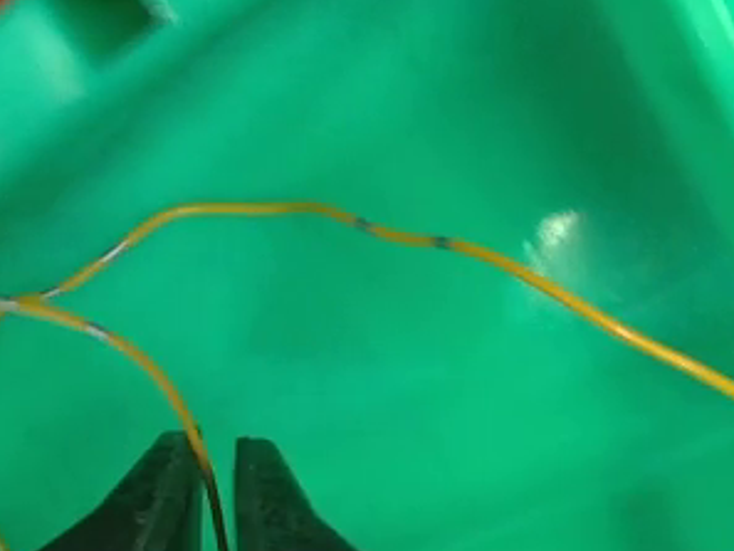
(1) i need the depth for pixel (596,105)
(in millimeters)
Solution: 144 mm.
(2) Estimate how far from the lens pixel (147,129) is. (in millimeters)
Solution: 151 mm.
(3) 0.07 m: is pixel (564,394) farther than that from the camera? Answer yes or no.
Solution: Yes.
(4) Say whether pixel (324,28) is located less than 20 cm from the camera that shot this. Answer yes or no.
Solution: Yes.
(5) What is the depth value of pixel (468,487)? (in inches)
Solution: 6.8 in.
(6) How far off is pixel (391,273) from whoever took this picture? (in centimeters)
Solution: 15.7 cm.
